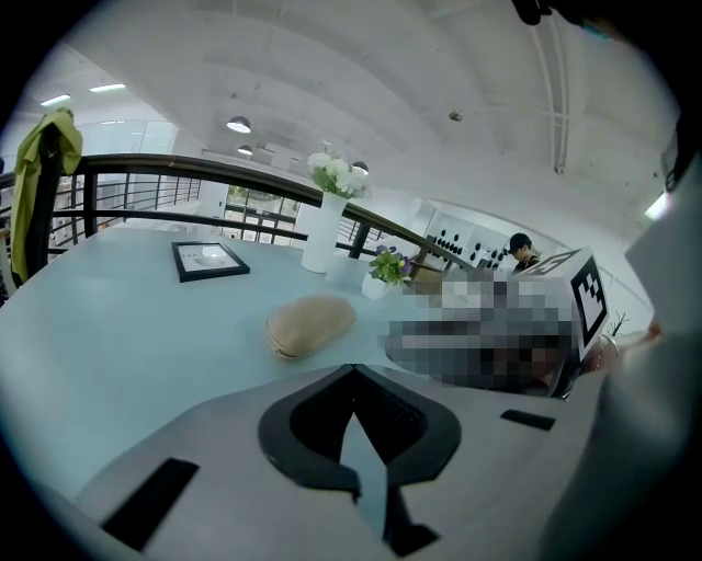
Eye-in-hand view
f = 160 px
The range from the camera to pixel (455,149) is 2688 millimeters.
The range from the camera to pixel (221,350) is 167 millimeters.
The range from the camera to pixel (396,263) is 414 millimeters.
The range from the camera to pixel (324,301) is 263 millimeters.
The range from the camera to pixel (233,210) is 4325 millimeters.
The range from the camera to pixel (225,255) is 364 millimeters.
